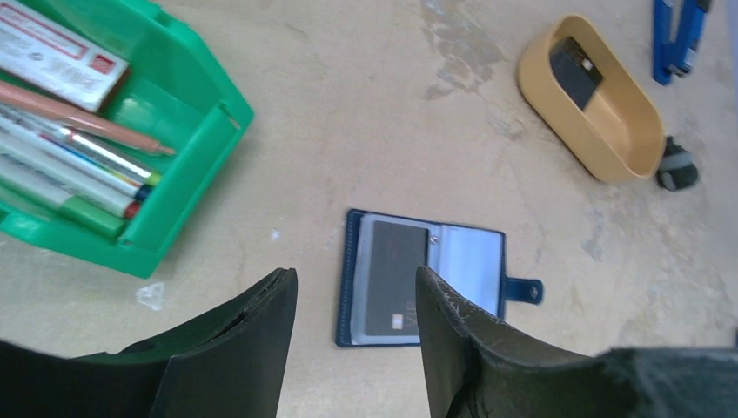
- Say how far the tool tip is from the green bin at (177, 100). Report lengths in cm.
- Around 18.7 cm
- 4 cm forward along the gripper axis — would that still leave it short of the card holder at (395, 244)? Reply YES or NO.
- YES
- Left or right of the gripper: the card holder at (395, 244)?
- Right
